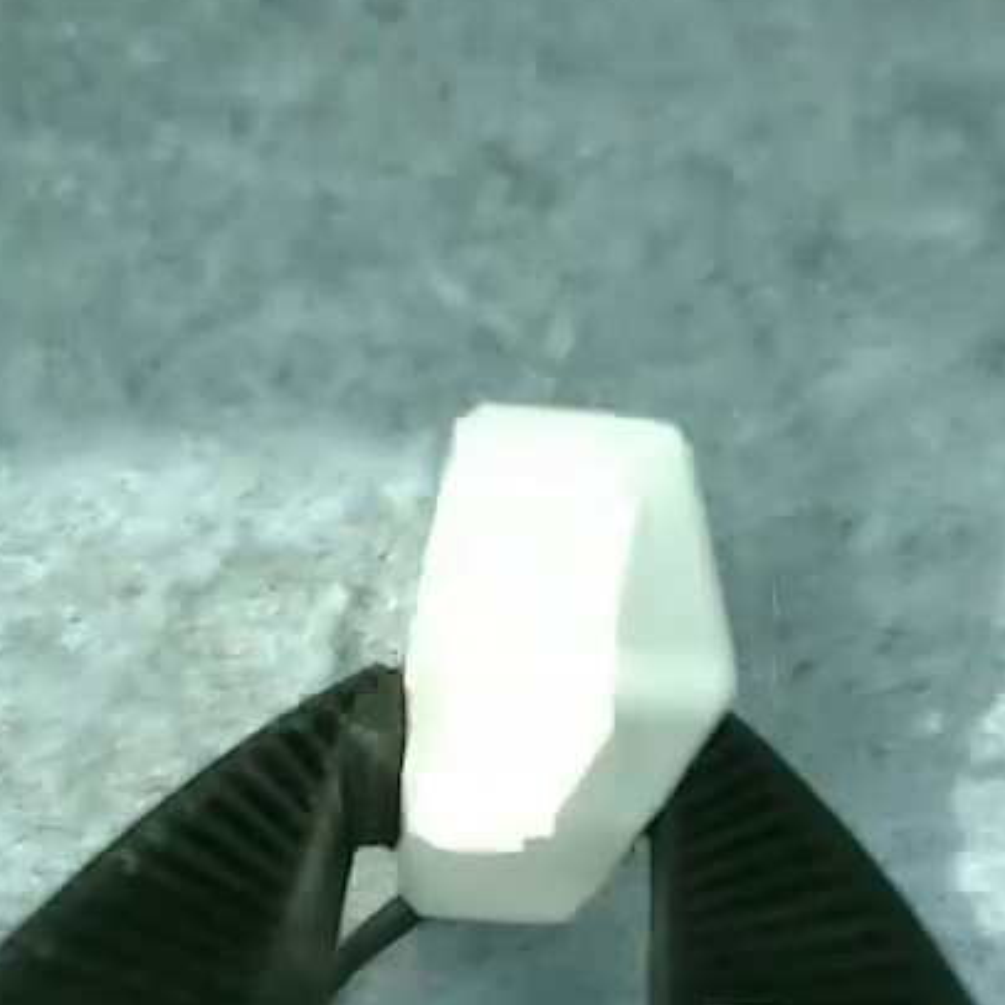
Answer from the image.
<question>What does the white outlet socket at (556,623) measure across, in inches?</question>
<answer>Something like 1.3 inches.</answer>
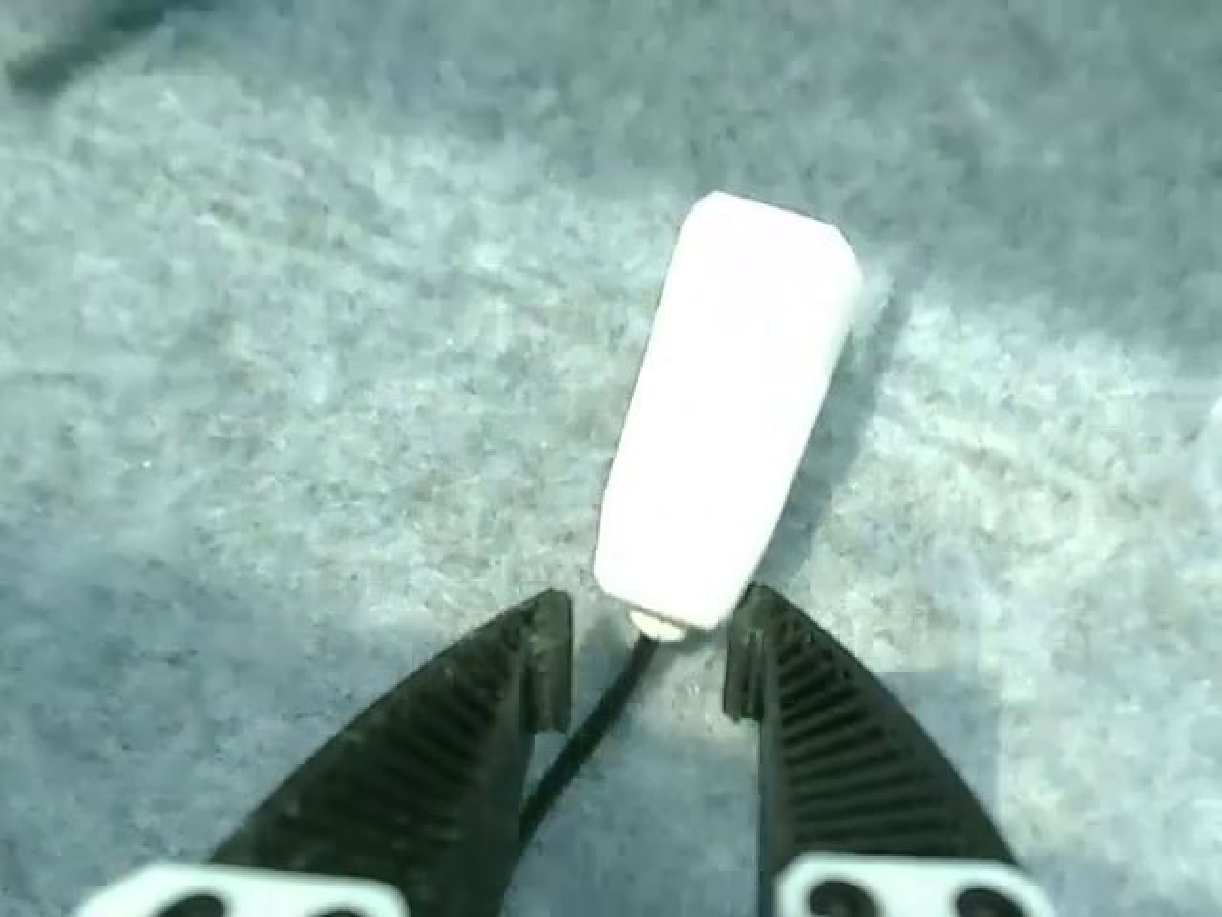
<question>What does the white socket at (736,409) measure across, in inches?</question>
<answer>Something like 0.9 inches.</answer>
